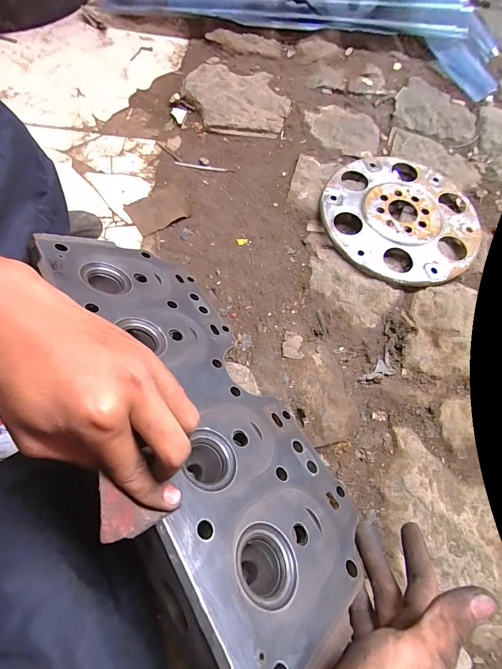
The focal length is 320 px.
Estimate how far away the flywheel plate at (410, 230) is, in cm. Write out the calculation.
Edge pixels: (321, 221), (479, 221)
Physical span ≈ 26.5 cm
Apparent span = 479 − 321 = 158 px
Depth = focal length × physical span ÷ apparent span = 320 × 26.5 ÷ 158 = 53.7 cm
